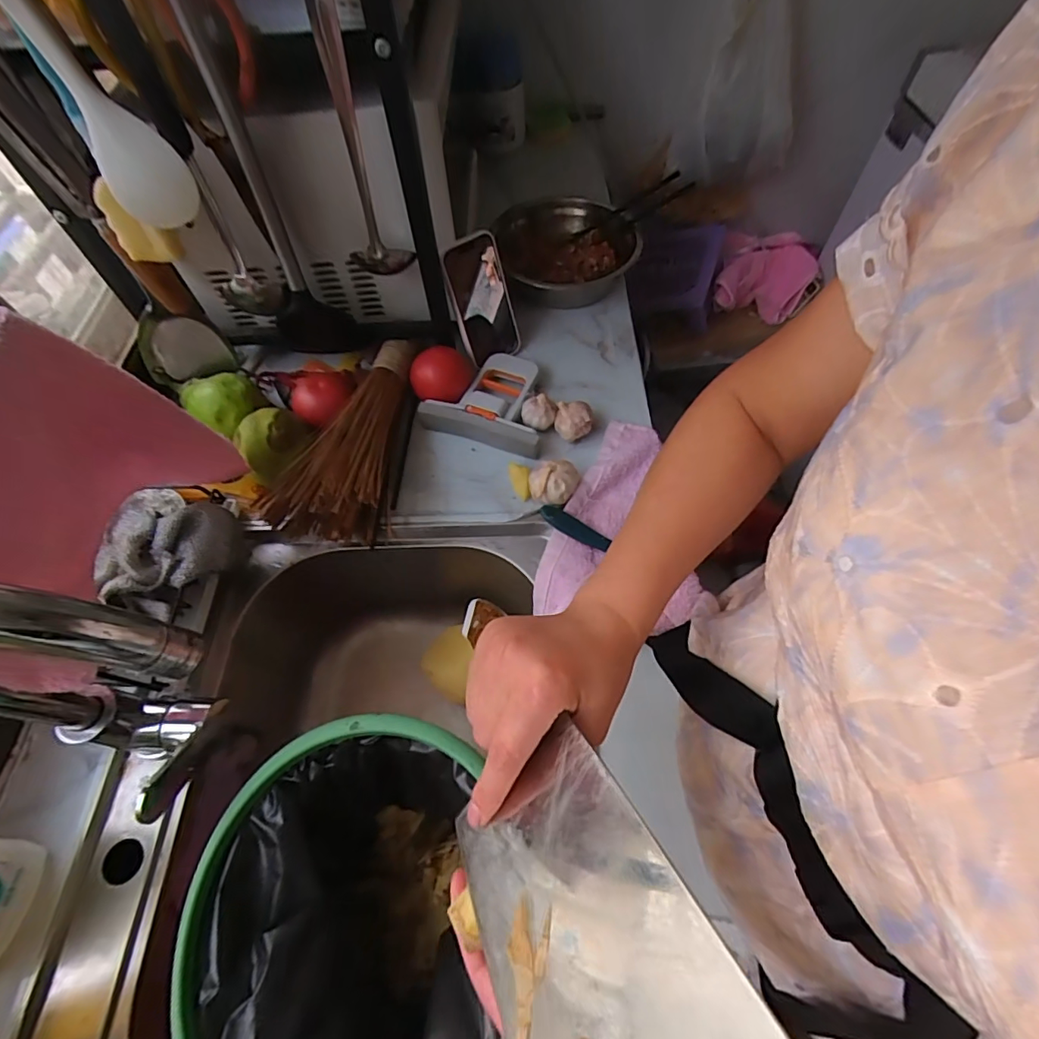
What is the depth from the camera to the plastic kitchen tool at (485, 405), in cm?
61.1
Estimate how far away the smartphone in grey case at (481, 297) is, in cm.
60.5
